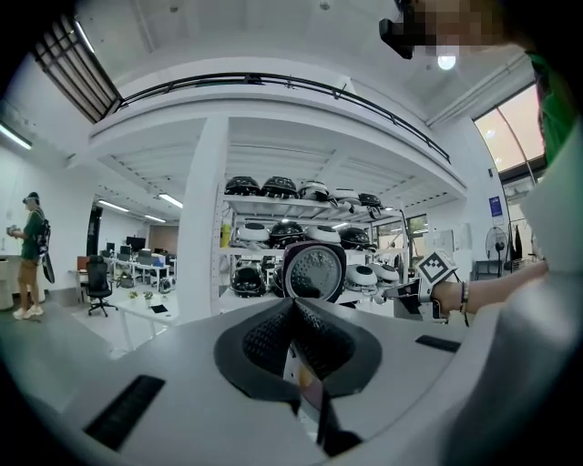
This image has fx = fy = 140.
The front-to-back separation from the spot at column 200, row 181 back to the spot at column 417, row 233 is 301 cm.
The front-to-back separation from the spot at column 370, row 251 back to the spot at column 235, row 223 is 41 cm.
The front-to-back separation from the spot at column 213, row 234 back to the spot at column 345, row 299 is 16 cm.
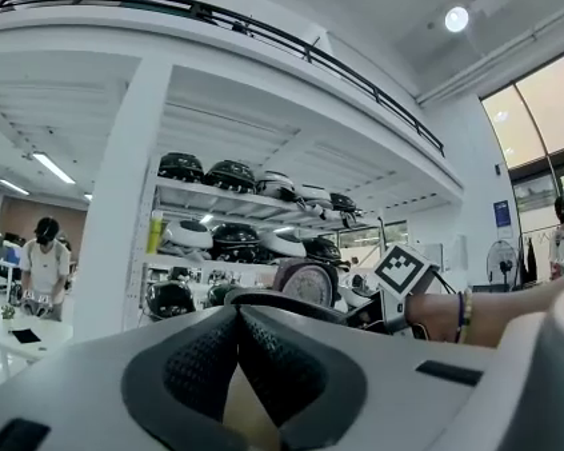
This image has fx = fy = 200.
The front-to-back separation from the spot at column 254, row 56 back to the spot at column 299, row 215 is 57 cm.
The front-to-back separation from the spot at column 99, row 152 back to the spot at column 82, row 218 is 181 cm.
The front-to-back separation from the spot at column 239, row 256 back to the spot at column 227, row 131 is 102 cm.
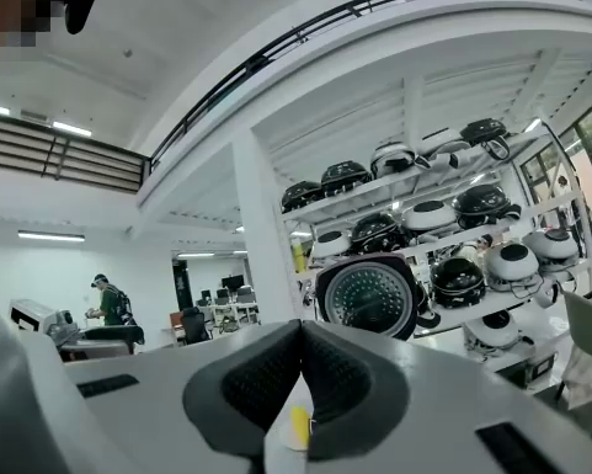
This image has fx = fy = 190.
The front-to-back separation from the spot at column 265, row 200 back to the spot at column 132, row 228 is 184 cm.
The front-to-back separation from the spot at column 474, row 216 back to the spot at column 256, row 281 is 49 cm.
The front-to-back separation from the spot at column 426, row 315 back to the spot at column 270, row 281 is 39 cm.
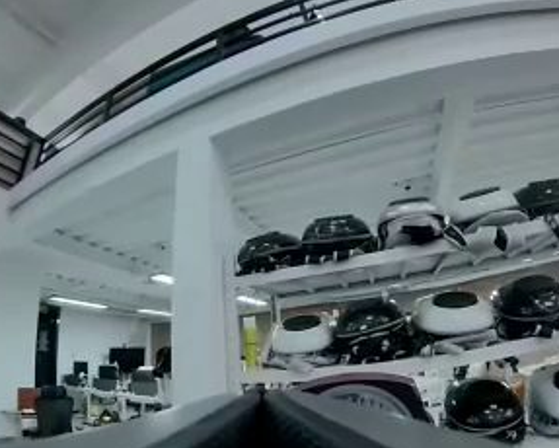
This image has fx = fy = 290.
The front-to-back separation from the spot at column 349, row 149 back to the spot at column 137, row 2 is 83 cm.
The front-to-back separation from the spot at column 297, row 139 back to the spot at column 267, row 230 is 139 cm.
The front-to-back separation from the spot at column 213, row 308 back to the spot at column 394, row 145 is 99 cm.
